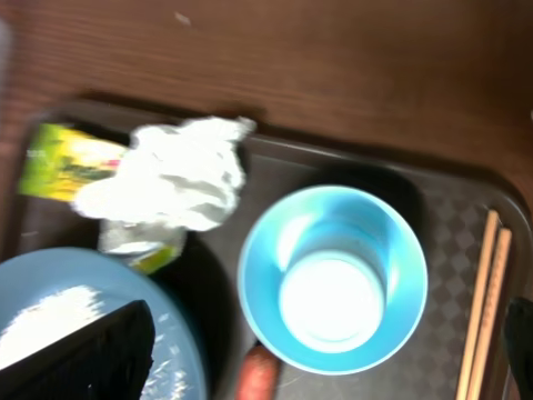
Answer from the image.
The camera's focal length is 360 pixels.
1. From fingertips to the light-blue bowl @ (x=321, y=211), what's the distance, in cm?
The light-blue bowl @ (x=321, y=211) is 15.4 cm away.
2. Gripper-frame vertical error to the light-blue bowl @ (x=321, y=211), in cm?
It's 3.9 cm down in the gripper's frame.
